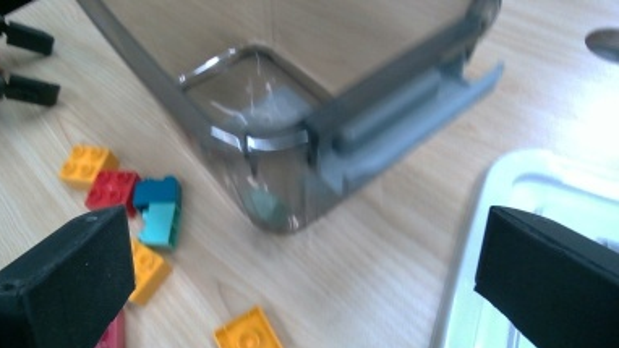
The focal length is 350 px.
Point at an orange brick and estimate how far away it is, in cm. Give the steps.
Pixel: (89, 159)
Endpoints: (63, 180), (107, 149)
Size in pixels = sqrt((107 - 63)^2 + (180 - 149)^2) = 54 px
True size ≈ 4.0 cm
Distance = focal length * true size / size in pixels = 350 * 4.0 / 54 = 25.9 cm
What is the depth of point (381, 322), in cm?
21.2
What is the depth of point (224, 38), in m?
0.364
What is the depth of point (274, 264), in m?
0.237
